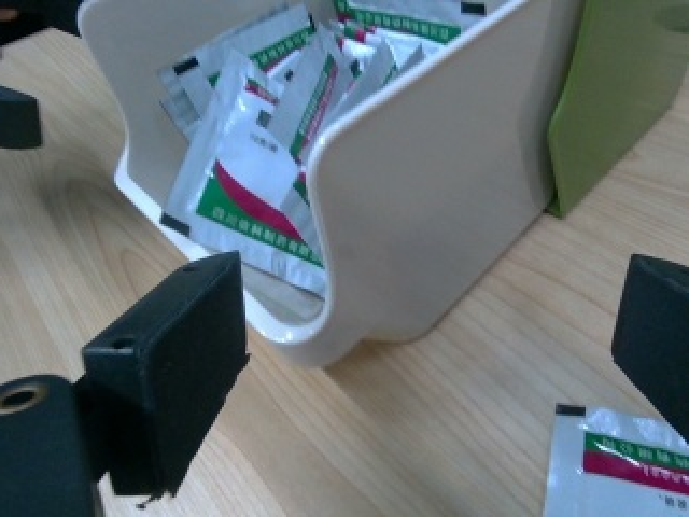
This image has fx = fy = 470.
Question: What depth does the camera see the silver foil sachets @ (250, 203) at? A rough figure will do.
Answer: 177mm

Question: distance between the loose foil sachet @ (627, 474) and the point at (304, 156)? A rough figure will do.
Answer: 157mm

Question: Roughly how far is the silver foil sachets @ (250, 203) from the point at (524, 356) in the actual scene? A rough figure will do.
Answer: 118mm

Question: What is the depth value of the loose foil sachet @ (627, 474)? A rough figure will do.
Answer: 139mm

